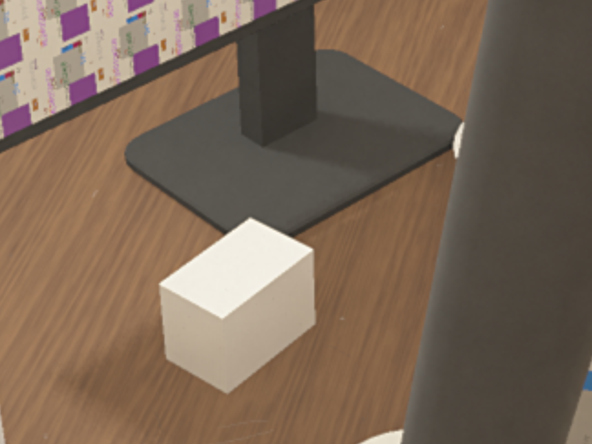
Let me know the depth of the spot at 254,53. Answer in inches. No need to be exact. 51
Could you estimate how far the block seen at 238,304 is from the camera (inches)? No need to be exact. 44
Can you tell me whether the spot at 589,311 or the spot at 242,273 is closer to the camera? spot at 589,311
Give me the depth of the spot at 44,340. Answer in inches. No need to be exact. 46
What's the camera's distance to the spot at 254,242 (inches)? No need to be exact. 45
The spot at 432,145 vs the spot at 218,298: is the first one nearer the camera? (Y/N) N
